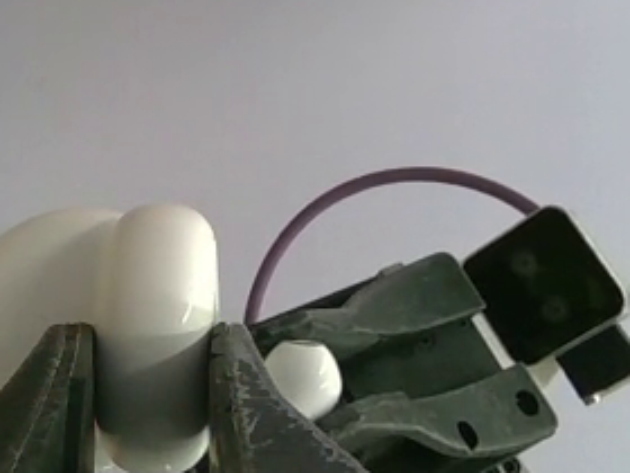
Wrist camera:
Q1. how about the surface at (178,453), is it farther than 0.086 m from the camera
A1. Yes

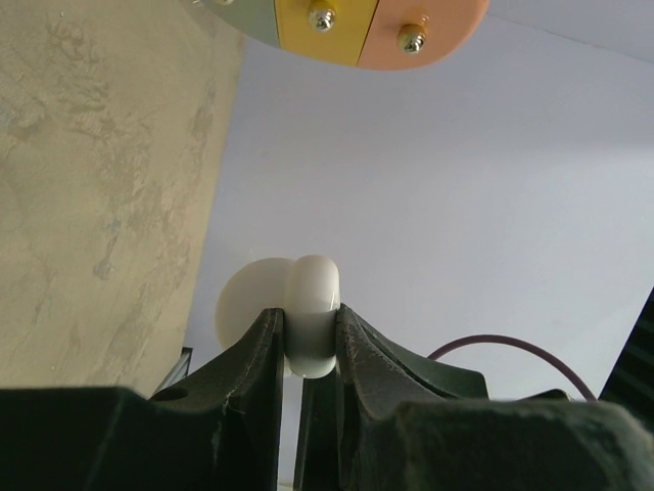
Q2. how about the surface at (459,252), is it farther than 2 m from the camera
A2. No

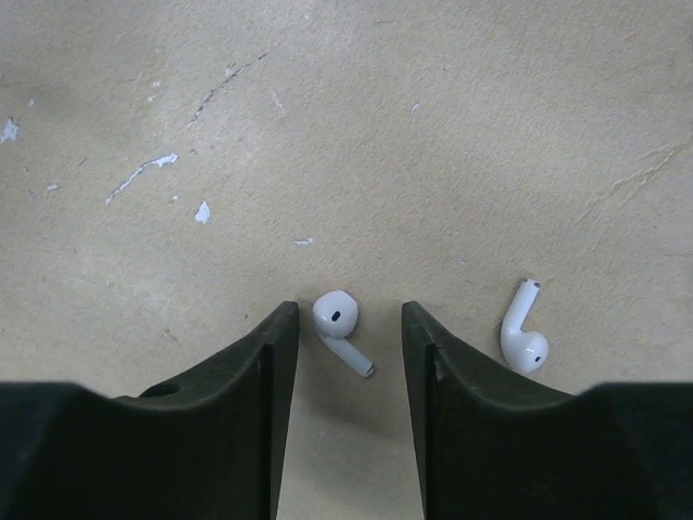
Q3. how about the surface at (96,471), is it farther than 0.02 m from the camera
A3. Yes

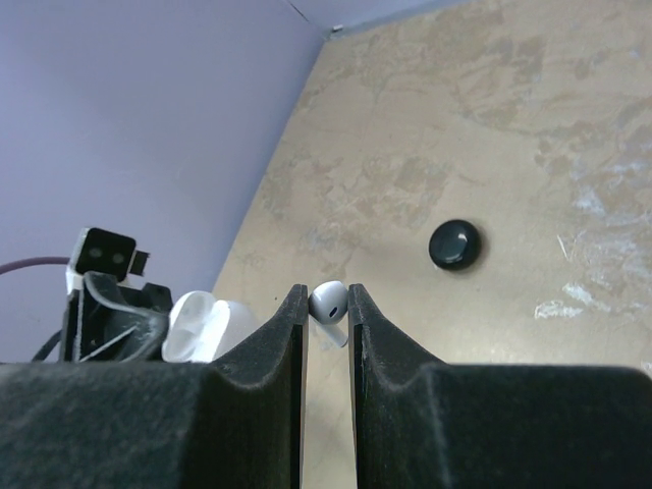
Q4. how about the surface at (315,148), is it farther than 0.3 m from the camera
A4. Yes

